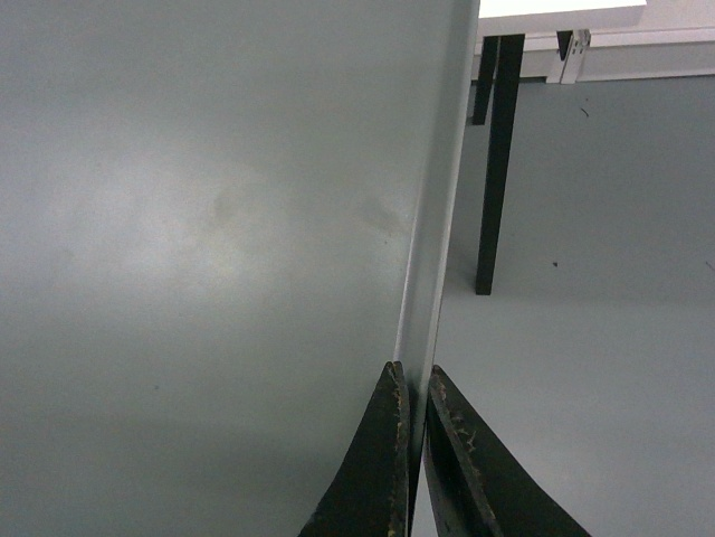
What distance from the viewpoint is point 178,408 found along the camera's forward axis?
0.373 feet

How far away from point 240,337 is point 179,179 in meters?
0.05

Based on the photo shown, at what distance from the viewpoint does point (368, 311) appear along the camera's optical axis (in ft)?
0.37

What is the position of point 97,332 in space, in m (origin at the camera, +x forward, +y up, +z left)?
(0.123, -0.015, 0.074)

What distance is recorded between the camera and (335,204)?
0.404ft

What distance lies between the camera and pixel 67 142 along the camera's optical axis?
14.3 cm

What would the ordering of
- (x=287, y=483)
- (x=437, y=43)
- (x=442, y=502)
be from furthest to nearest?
(x=437, y=43) → (x=287, y=483) → (x=442, y=502)

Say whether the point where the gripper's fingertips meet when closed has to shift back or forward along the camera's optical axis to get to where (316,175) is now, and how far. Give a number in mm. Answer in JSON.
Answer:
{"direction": "forward", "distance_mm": 25}

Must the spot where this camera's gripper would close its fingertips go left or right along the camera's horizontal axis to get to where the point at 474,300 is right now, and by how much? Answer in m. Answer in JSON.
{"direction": "right", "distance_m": 0.238}

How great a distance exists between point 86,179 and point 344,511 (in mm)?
129

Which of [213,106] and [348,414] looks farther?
[213,106]

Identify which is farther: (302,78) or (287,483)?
(302,78)

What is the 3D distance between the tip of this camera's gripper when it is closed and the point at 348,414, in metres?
0.02

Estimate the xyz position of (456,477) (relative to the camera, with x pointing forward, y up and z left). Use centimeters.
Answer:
(7.0, -3.1, -1.4)

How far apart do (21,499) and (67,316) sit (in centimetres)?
4.7

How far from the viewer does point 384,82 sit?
0.433 ft

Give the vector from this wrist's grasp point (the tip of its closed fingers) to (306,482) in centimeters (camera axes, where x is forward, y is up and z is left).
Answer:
(0.3, -2.5, 2.3)

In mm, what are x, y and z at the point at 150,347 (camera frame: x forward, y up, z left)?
(119, -19, 57)

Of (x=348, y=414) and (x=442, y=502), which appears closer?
(x=442, y=502)

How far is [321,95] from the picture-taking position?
0.438 ft

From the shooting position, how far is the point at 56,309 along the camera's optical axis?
5.00 inches

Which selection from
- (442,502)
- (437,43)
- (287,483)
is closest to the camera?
(442,502)

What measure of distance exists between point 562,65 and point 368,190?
1.35 m

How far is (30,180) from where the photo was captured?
14.1cm

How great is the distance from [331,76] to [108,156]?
0.239 ft

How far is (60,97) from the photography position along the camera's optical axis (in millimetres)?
148

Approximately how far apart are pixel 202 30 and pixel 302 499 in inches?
5.65
